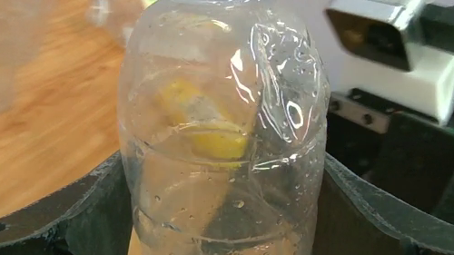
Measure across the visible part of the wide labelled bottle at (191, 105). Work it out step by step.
Real size ≈ 5.5 cm
Opposite edges: (118, 105), (327, 105)
Size in the image = 327 - 118 = 209 px
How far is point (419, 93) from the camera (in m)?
0.190
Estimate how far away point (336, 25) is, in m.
0.196
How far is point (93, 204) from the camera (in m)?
0.092
